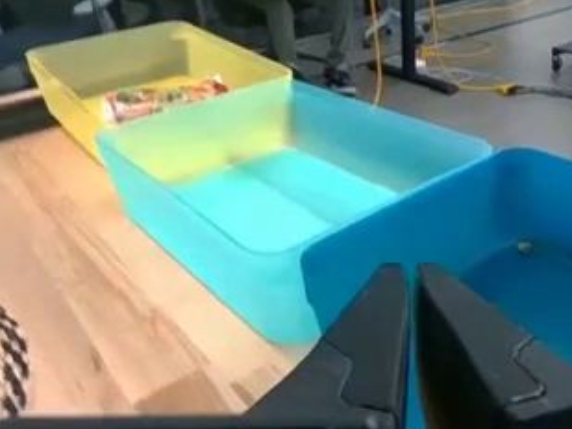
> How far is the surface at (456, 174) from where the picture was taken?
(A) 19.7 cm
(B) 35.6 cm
B
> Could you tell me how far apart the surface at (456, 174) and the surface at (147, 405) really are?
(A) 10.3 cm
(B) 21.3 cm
B
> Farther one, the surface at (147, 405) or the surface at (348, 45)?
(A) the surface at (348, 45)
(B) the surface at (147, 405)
A
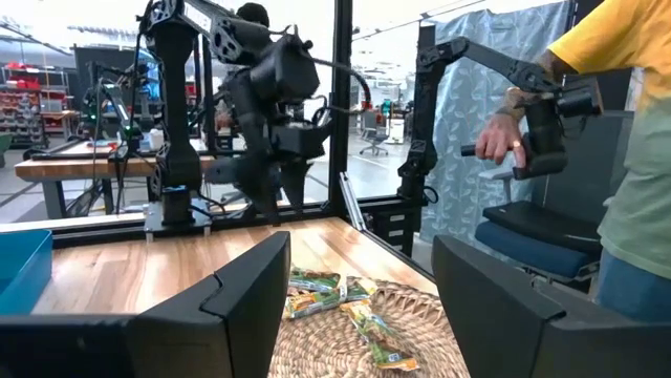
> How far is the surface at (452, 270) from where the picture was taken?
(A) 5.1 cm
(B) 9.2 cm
B
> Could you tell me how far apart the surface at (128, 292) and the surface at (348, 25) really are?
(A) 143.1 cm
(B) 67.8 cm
B
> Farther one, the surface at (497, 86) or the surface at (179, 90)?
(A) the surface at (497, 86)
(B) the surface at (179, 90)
A
